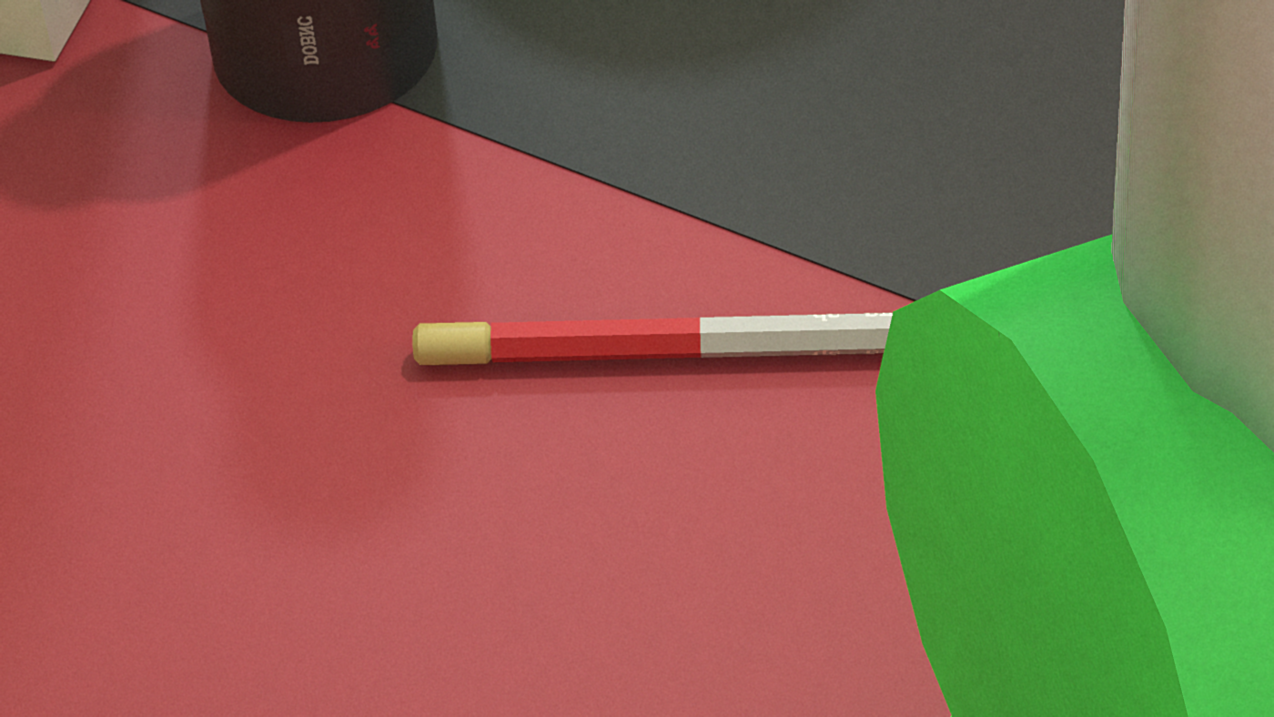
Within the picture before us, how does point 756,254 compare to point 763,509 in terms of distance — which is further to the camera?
point 756,254

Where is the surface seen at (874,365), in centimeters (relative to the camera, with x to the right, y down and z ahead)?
(4.2, 0.1, 51.4)

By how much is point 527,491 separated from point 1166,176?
0.732ft

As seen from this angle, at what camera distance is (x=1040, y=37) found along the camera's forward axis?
0.569 m

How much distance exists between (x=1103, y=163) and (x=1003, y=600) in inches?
8.85

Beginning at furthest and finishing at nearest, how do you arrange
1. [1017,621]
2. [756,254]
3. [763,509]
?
[756,254] → [763,509] → [1017,621]

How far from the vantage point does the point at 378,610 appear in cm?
48.1

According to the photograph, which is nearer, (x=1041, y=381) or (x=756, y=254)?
(x=1041, y=381)

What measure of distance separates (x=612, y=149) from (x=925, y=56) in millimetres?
65

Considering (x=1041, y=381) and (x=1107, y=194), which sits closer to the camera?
(x=1041, y=381)

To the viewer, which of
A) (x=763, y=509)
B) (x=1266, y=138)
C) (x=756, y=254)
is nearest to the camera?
(x=1266, y=138)

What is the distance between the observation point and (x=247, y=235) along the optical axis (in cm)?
54.2

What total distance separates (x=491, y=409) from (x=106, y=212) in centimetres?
9.1

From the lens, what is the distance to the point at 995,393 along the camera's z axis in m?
0.316

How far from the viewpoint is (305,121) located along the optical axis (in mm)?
561

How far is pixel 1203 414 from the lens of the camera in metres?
0.298

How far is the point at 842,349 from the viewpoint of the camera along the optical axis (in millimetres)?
511

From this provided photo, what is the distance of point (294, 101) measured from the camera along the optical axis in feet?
1.828

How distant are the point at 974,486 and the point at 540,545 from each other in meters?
0.167

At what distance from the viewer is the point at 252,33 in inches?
21.52

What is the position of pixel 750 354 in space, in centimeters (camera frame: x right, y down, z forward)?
(2.0, -0.1, 51.3)

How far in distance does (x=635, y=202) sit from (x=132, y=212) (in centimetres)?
9.5

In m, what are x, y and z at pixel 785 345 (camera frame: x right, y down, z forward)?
(0.026, -0.002, 0.510)
